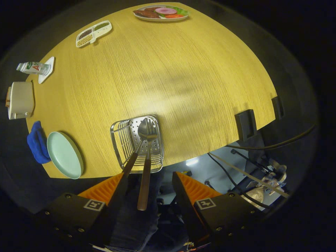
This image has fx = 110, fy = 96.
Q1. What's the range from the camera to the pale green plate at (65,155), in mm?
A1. About 276 millimetres

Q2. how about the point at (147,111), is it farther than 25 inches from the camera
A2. Nope

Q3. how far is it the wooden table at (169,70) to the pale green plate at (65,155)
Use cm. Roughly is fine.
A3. About 46 centimetres

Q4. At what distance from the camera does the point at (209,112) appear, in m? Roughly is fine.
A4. About 0.26 metres

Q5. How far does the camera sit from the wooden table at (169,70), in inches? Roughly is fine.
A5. About 10 inches

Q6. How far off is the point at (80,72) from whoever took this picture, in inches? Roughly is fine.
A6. About 10 inches

